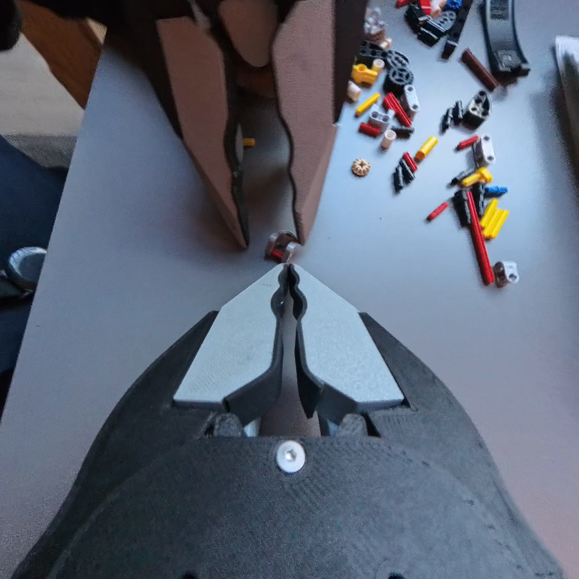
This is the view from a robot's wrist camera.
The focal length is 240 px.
Out of pixel x=412, y=148 and pixel x=514, y=499, the one further from the camera is pixel x=412, y=148.
Along the camera's viewing axis, the connector @ x=282, y=247 is 15.8 centimeters out.
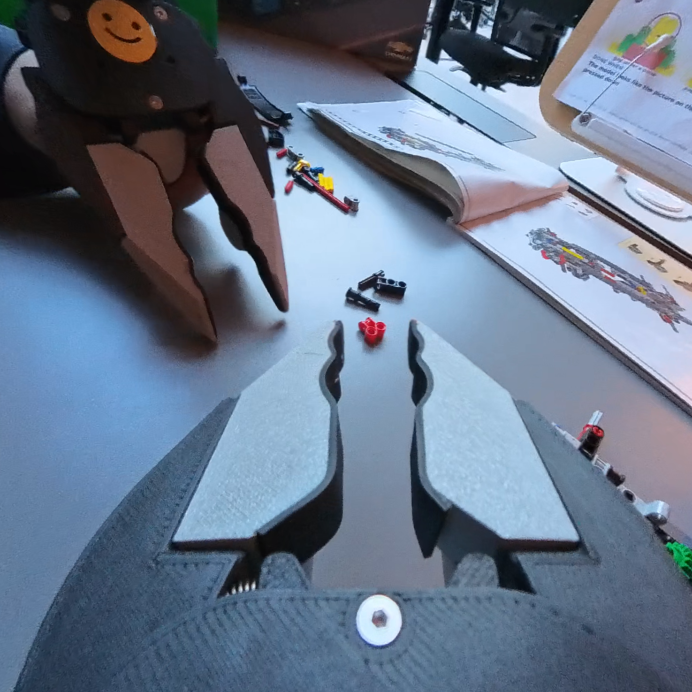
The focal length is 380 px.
Out of pixel x=399, y=654 and the red connector @ x=372, y=330, the one further from the camera is the red connector @ x=372, y=330.
Along the camera's viewing axis, the open instruction booklet @ x=610, y=300 is 30.0 centimeters out.
